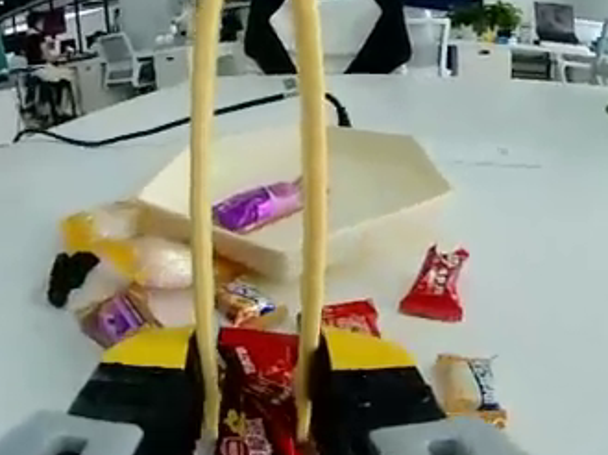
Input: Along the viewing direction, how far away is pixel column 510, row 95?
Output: Approx. 63.2cm.
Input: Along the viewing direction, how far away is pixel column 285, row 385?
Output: Approx. 12.7cm.
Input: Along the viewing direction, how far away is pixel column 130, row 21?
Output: Approx. 425.2cm.
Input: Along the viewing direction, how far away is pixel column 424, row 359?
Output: Approx. 15.5cm.
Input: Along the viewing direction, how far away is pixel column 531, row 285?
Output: Approx. 18.5cm.
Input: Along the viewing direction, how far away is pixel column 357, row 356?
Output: Approx. 9.5cm.
